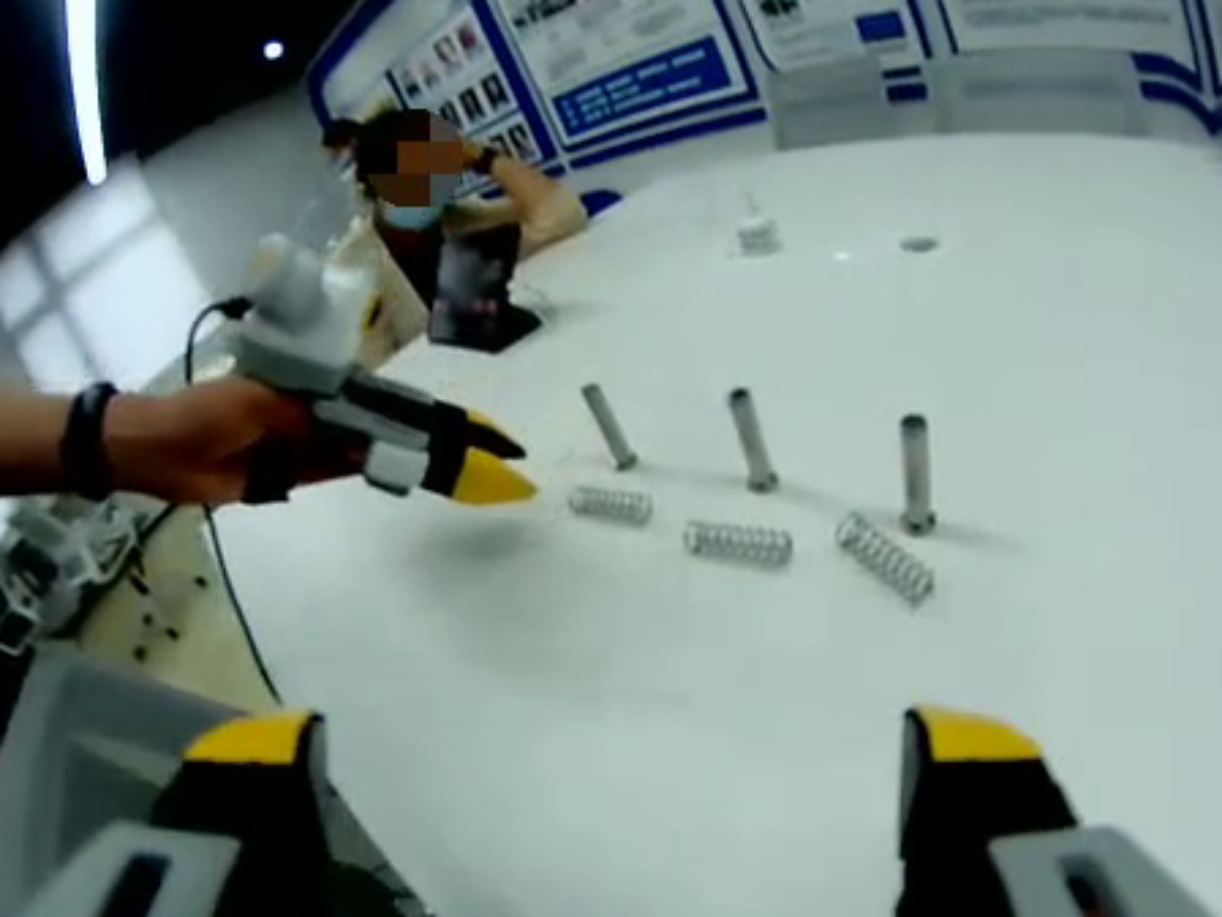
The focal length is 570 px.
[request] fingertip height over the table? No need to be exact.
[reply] 8 centimeters
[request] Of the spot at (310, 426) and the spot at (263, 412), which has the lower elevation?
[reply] the spot at (310, 426)
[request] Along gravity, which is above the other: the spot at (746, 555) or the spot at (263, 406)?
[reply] the spot at (263, 406)
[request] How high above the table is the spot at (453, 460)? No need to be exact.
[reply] 7 centimeters
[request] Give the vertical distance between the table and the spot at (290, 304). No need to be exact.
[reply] 18 centimeters
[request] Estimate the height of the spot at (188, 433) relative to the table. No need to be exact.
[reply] 16 centimeters
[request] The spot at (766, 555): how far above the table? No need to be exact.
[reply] 0 centimeters
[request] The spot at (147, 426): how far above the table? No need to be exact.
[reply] 18 centimeters
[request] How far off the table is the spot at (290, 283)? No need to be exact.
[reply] 19 centimeters
